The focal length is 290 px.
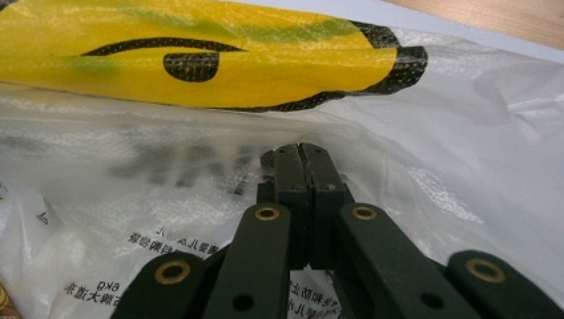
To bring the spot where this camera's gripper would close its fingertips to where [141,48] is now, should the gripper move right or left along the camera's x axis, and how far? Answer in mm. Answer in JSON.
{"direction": "left", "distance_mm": 64}

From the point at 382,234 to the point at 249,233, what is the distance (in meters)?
0.03

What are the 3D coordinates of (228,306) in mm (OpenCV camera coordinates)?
(-9, 24, 47)

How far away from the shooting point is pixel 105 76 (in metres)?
0.11

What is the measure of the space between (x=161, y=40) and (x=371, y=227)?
10.6 centimetres

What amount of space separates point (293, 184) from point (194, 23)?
7.8cm

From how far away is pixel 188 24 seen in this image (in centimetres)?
11.3

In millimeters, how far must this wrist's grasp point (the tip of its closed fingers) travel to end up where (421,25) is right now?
97

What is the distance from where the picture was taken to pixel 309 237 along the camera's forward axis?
79mm

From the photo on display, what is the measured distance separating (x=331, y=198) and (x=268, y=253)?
25 mm

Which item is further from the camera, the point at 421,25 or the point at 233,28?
the point at 421,25

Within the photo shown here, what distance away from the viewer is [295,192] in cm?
7.6

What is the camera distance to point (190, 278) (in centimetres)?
5.4

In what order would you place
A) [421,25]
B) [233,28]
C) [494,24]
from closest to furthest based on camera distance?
1. [233,28]
2. [421,25]
3. [494,24]

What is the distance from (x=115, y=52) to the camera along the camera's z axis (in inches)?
3.84

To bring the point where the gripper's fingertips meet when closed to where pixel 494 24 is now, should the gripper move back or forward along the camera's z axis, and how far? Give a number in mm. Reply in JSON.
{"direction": "forward", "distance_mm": 57}

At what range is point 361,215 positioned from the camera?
0.07m

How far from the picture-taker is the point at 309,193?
3.09 inches

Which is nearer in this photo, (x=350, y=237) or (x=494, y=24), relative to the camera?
(x=350, y=237)

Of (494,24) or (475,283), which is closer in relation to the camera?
(475,283)

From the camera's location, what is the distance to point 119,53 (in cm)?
9.8

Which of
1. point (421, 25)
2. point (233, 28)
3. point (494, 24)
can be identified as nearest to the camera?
point (233, 28)

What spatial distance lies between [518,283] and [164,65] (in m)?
0.12

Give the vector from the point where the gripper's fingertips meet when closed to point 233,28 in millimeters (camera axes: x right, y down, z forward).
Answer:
(-25, -51, -14)

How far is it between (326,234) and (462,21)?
0.17m

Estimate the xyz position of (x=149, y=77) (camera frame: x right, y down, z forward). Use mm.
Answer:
(-54, -33, 117)

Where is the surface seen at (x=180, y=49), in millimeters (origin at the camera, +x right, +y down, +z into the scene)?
(-40, -43, 114)
